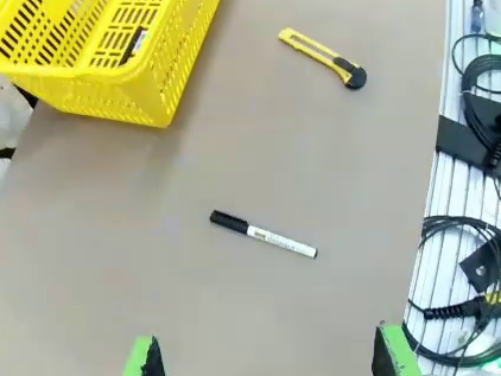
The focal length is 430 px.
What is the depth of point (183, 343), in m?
0.492
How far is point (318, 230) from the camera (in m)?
0.513
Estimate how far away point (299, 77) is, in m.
0.575
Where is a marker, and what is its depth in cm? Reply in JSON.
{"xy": [262, 237], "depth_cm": 51.4}
